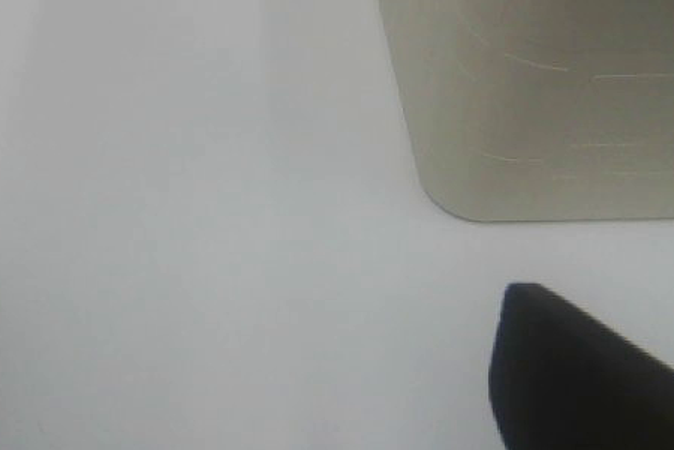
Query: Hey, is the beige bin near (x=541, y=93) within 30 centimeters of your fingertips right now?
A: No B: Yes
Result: B
